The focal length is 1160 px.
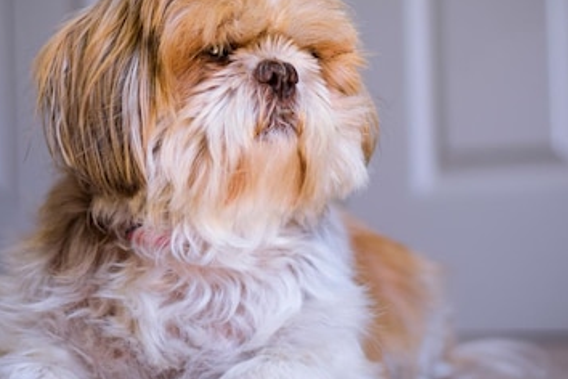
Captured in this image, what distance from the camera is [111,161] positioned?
160 centimetres

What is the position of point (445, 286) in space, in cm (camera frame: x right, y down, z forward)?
(35, 21, 252)

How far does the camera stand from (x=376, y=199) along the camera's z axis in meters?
3.01

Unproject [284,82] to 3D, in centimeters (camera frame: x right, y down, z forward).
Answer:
(0, -15, 164)

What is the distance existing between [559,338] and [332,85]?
1.48 metres

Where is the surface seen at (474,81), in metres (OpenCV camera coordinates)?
(0.47, -0.27, 2.92)

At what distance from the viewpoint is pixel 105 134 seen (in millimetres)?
1603

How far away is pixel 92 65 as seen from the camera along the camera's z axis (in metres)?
1.64

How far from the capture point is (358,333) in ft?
5.80

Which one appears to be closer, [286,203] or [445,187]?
[286,203]

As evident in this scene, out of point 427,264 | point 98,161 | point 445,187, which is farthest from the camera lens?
point 445,187

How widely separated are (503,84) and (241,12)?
1393 mm

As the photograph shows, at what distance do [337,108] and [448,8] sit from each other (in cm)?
132

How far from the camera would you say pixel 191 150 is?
63.2 inches

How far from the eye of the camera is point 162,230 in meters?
1.65

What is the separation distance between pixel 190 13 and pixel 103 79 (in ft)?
0.51

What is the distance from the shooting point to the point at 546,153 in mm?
2845

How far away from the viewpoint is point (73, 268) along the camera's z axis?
167 centimetres

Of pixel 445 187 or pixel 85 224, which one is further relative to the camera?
pixel 445 187

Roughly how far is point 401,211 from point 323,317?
1.33 m

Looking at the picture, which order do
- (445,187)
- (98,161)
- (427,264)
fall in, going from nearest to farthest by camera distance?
(98,161)
(427,264)
(445,187)

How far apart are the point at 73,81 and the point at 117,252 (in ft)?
0.84

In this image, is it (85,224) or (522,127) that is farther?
(522,127)
